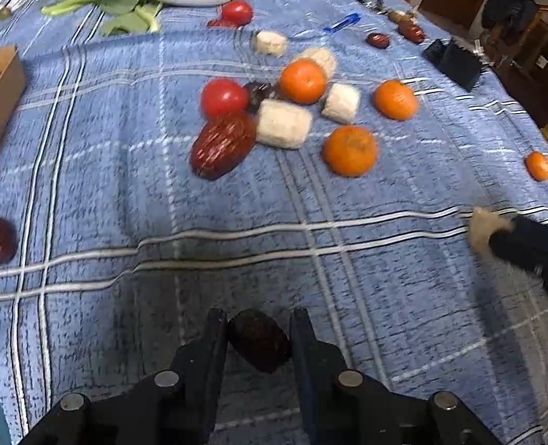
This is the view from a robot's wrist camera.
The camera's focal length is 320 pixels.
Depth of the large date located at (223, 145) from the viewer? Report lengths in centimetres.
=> 15.9 centimetres.
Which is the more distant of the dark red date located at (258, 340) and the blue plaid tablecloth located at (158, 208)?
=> The blue plaid tablecloth.
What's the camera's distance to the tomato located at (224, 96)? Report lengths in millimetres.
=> 175 millimetres.
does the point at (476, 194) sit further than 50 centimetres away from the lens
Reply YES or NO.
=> NO.
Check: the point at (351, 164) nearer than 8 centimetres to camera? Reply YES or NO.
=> NO.
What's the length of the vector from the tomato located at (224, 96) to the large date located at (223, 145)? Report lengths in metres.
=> 0.038 metres.
